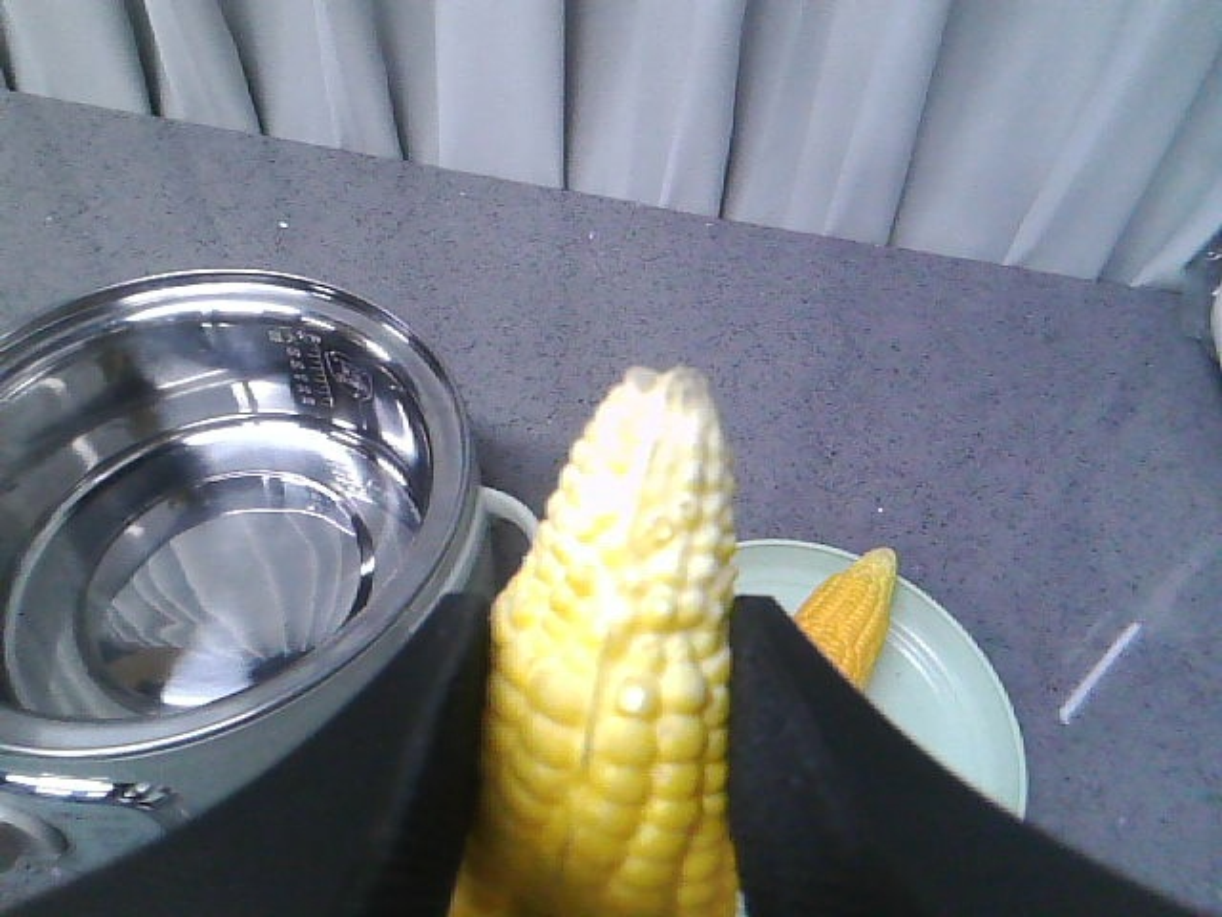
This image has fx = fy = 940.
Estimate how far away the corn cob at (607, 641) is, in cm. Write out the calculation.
Actual size: about 2.5 cm
Edges: (493, 641), (726, 641)
Apparent size = 726 - 493 = 233 px
Distance from the camera = focal length * actual size / apparent size = 940 * 2.5 / 233 = 10.1 cm
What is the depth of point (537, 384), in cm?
61.0
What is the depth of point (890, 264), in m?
0.71
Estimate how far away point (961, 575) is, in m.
0.53
